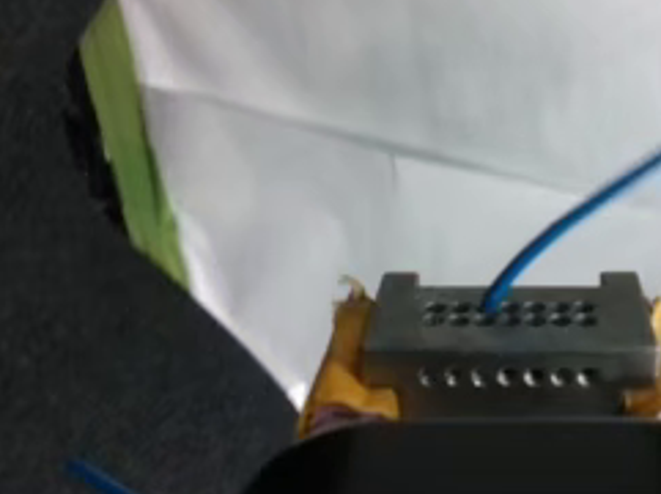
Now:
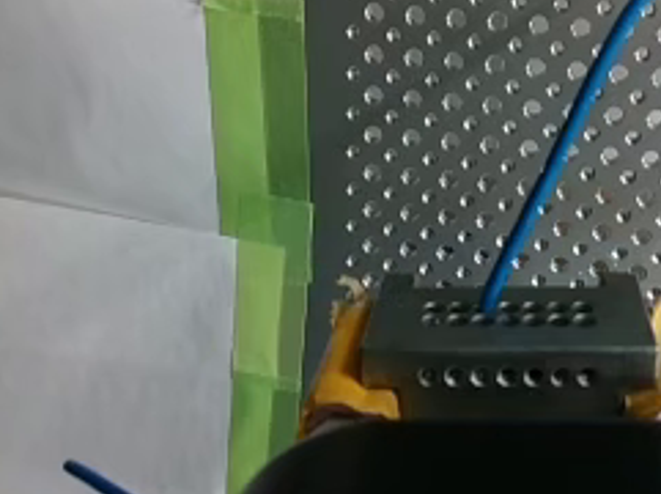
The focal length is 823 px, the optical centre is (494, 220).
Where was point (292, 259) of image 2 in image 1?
out of view
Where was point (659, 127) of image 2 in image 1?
out of view
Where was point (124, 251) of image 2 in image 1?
[585, 226]
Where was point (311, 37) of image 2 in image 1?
out of view
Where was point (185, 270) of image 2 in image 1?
[644, 248]
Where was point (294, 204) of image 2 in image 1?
out of view
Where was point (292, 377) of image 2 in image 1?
out of view
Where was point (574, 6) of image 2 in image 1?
out of view
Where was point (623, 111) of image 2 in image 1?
out of view
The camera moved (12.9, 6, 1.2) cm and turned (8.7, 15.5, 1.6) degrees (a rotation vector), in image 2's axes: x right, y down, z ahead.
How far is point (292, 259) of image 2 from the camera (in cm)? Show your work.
Match in image 1: out of view, so can't triangulate
Depth by eye: about 44.5 cm
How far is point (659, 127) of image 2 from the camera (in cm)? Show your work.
Match in image 1: out of view, so can't triangulate
Depth by eye: about 39.9 cm
